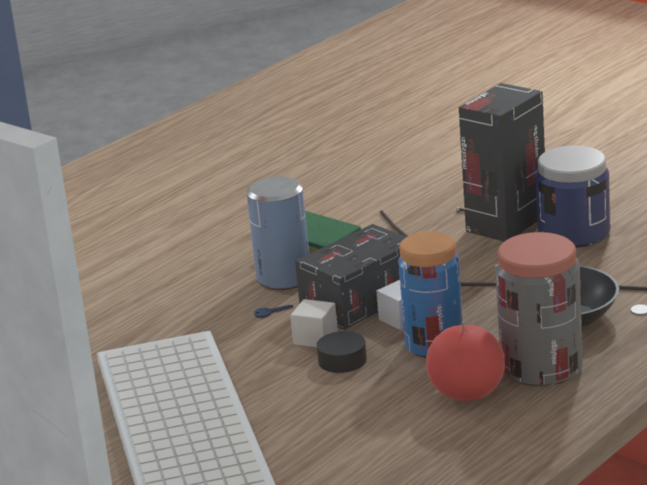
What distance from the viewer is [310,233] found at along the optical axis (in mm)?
2281

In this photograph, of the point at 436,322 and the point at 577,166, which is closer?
the point at 436,322

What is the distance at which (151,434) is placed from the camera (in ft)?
6.331

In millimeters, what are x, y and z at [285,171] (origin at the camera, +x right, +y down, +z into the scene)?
(-52, -96, 2546)

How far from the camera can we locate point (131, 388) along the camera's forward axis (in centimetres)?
201.9

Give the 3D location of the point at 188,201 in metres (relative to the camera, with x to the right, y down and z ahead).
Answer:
(-0.177, -0.054, 2.485)

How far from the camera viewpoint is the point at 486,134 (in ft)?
7.371

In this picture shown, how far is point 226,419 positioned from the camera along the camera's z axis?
6.374 ft

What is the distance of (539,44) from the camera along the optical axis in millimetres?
2903

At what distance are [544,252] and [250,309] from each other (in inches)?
16.03

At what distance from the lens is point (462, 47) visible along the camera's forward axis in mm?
2920

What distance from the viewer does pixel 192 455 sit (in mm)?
1886

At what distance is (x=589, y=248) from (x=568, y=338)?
32.2 centimetres

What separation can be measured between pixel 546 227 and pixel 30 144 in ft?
3.800

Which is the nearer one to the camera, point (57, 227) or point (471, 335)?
point (57, 227)

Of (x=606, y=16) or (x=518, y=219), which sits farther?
(x=606, y=16)

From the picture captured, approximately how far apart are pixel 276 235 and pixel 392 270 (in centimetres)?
14.5
